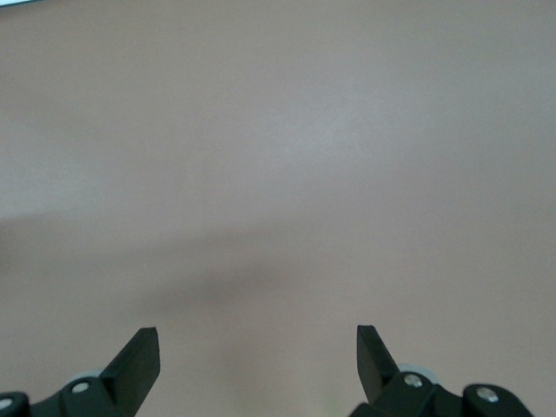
**Checking: how far is point (112, 317) from my camera right now?**
Roughly 66.5 centimeters.

**What's the range from the camera to point (77, 236)?**
Roughly 64.6 centimeters.

**87 centimeters — is point (198, 264) closer than that to the camera? Return a boolean.**
True

**For this image, determine the depth of point (516, 246).**
Roughly 63.2 centimeters.

**Depth estimate for point (79, 41), please.**
Roughly 60.2 centimeters.

**For this image, determine the depth of point (460, 89).**
Roughly 60.0 centimeters.

**I'd like to know the distance between point (460, 89) and point (198, 264).**
Roughly 58.3 centimeters.

